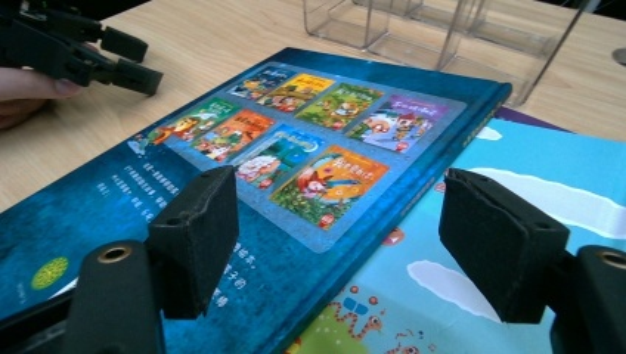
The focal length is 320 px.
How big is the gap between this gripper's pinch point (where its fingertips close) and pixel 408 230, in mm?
51

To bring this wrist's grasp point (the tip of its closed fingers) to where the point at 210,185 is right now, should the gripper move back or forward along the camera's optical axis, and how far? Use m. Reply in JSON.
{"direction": "back", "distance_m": 0.026}

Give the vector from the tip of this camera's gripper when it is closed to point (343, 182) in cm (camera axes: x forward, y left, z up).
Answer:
(5.9, -0.8, 0.4)

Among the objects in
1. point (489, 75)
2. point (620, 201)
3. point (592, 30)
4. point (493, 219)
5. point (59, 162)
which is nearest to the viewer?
point (493, 219)

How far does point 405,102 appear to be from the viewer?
212 mm

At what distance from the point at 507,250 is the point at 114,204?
209mm

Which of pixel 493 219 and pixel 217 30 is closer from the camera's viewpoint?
pixel 493 219

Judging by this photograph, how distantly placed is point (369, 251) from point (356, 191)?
0.035 meters

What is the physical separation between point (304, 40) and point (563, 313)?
361 millimetres

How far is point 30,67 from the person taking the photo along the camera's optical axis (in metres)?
0.240

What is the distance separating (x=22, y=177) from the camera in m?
0.251

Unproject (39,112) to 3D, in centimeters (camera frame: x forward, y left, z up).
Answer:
(30.1, 25.8, 6.1)

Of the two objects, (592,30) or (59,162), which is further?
(592,30)

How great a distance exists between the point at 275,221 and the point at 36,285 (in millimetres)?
129

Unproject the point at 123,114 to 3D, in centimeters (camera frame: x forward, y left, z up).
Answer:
(29.5, 17.5, 5.8)

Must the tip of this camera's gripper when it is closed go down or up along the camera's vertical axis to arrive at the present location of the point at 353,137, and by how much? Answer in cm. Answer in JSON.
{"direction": "up", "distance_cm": 3.0}

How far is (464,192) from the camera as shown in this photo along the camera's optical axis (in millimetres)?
89

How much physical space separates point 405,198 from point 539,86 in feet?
0.811

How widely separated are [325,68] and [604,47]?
1.027 feet

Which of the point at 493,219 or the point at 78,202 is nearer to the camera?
the point at 493,219

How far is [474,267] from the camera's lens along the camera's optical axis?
0.278 feet

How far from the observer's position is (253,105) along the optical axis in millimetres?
252

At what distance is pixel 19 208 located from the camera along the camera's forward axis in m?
0.211

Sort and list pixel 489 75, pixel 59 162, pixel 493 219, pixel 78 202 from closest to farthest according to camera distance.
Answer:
1. pixel 493 219
2. pixel 78 202
3. pixel 59 162
4. pixel 489 75

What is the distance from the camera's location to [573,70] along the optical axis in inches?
12.51

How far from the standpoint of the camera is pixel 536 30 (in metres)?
0.368

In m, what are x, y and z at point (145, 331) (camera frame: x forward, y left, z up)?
(0.047, 0.024, -0.023)
